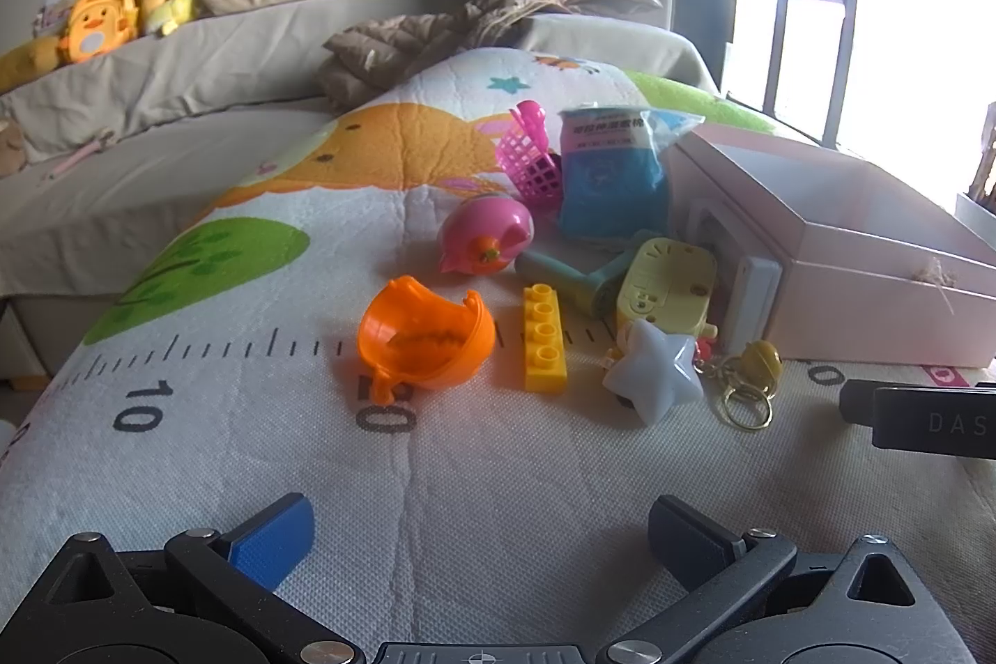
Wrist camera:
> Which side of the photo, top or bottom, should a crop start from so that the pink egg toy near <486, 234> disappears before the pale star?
Top
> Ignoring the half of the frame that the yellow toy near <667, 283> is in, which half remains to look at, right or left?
Left
